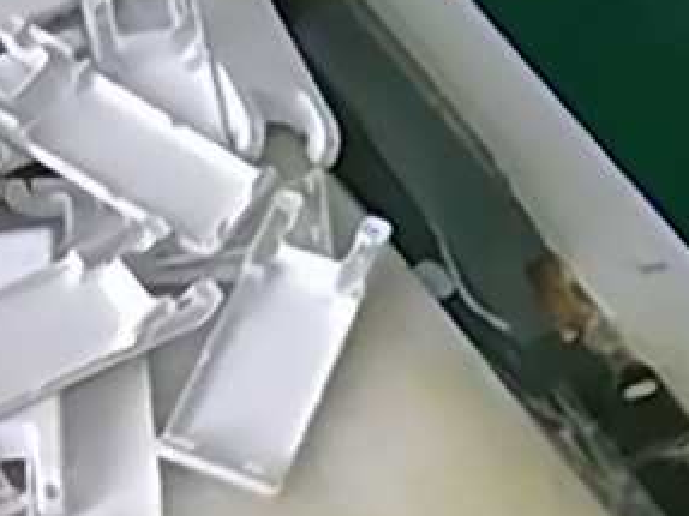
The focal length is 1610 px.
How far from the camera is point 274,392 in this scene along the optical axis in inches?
19.08

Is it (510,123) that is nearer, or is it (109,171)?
(109,171)

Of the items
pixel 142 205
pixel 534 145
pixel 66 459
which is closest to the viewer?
pixel 66 459

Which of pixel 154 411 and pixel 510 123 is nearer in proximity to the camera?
pixel 154 411

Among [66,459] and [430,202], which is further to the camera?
[430,202]

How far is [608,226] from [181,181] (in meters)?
0.14

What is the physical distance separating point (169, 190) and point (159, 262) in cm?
2.9

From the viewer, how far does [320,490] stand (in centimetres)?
46.2

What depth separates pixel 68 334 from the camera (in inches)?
18.65

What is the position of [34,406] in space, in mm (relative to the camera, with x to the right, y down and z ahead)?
(-89, 43, 458)

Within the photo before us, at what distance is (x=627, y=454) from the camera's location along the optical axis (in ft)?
1.65

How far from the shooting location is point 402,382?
19.15 inches

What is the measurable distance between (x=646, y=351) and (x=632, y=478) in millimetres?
49

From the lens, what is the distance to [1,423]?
45.5 centimetres

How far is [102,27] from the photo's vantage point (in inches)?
21.48

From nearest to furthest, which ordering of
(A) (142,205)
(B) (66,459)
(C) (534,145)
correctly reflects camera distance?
(B) (66,459) → (A) (142,205) → (C) (534,145)

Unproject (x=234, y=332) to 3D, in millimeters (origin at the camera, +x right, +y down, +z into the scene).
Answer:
(-34, 23, 495)

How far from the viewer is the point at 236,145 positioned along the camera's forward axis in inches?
21.06

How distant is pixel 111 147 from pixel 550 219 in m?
0.15

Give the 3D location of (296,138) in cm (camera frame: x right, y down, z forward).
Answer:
(-1.7, -4.1, 55.7)

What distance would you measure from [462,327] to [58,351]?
0.441ft

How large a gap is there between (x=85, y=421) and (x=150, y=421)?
0.02 metres

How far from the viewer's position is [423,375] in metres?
0.49
